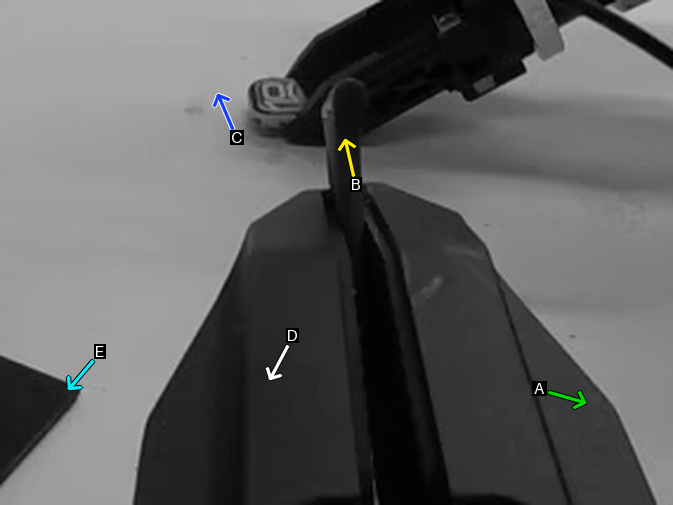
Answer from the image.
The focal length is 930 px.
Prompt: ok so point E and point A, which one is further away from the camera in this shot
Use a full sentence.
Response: In this photo, of point E and point A, the more distant one is point E.

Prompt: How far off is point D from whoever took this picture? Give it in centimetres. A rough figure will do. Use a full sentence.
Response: Seen from the camera, point D lies at a depth of 7 centimetres.

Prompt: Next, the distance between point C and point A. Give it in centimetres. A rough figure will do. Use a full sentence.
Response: The distance from point C to point A is 37 centimetres.

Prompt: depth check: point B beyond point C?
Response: Nope.

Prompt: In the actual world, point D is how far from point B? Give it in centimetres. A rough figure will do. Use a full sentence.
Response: The actual distance between point D and point B is close to 4 centimetres.

